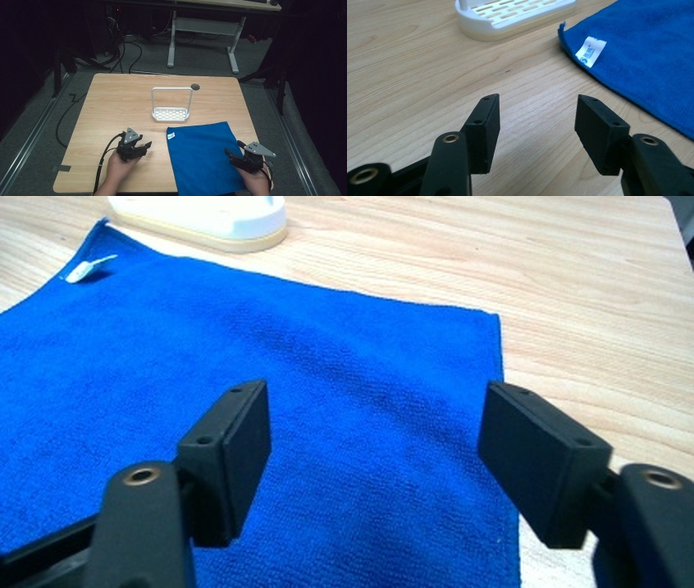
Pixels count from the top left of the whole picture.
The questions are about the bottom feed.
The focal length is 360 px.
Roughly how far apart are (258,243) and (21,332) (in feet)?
0.525

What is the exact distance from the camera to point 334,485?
145 mm

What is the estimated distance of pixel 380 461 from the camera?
0.152 metres

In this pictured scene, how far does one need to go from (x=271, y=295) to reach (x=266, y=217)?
78 mm

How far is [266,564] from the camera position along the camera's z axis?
0.410ft

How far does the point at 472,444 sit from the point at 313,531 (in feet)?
0.253

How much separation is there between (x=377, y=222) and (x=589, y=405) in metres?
0.228

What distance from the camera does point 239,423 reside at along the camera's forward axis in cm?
7.7

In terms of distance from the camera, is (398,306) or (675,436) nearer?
(675,436)

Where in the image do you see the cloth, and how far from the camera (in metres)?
[328, 360], 0.184 metres

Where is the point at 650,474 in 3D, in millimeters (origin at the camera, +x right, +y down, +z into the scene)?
(54, 15, 62)

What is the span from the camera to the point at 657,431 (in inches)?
6.71

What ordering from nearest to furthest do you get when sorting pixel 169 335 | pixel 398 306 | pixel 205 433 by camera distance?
pixel 205 433 < pixel 169 335 < pixel 398 306

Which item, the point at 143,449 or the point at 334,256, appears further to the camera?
the point at 334,256

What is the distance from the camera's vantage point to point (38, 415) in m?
0.167

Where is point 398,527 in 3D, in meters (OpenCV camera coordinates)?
(0.020, 0.051, 0.134)

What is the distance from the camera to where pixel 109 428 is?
0.163 m

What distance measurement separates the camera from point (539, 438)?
76mm
